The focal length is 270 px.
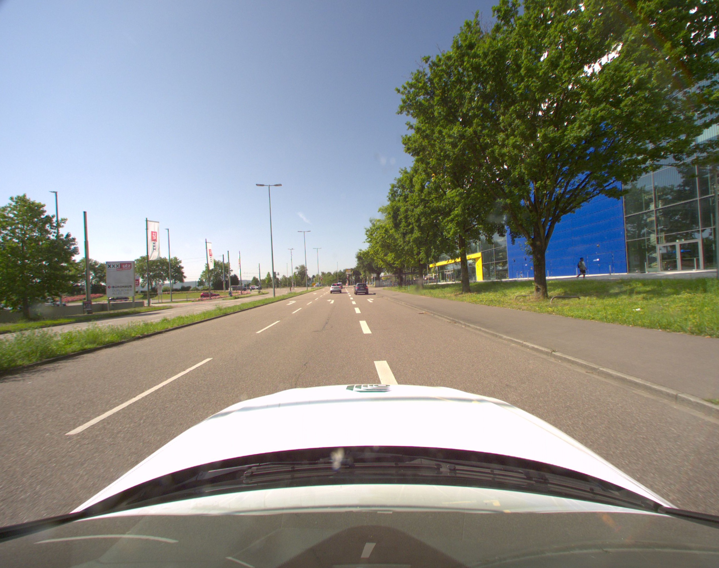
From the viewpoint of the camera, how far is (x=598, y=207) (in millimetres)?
26849

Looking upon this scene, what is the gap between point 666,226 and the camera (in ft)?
114

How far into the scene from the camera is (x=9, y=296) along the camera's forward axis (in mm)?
20752

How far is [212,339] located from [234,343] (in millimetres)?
1110

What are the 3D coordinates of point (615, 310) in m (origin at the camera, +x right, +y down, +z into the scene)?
(7.45, 0.82, 7.98)

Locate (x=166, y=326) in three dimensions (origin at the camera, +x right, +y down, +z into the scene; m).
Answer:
(-7.34, 1.61, 9.95)

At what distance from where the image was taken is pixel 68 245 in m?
23.4

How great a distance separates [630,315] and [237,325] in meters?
12.5

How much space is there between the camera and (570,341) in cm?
577

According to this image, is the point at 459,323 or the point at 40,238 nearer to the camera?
the point at 459,323

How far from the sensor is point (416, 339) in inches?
283

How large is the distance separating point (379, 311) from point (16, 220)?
30.6 m

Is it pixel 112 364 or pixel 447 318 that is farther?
pixel 447 318

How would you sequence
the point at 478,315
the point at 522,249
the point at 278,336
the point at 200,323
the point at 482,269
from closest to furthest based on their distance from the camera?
the point at 278,336 < the point at 478,315 < the point at 200,323 < the point at 522,249 < the point at 482,269

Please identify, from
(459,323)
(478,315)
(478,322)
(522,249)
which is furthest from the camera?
(522,249)

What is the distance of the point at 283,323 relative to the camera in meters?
10.8

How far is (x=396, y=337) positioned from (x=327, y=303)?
14391mm

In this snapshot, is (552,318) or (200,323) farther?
(200,323)

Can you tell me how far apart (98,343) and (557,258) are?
39487 mm

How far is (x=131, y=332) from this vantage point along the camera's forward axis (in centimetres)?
834

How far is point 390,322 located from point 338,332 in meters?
2.61

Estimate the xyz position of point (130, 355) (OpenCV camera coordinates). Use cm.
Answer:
(-547, 169, 628)

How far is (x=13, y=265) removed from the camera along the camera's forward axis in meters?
20.3
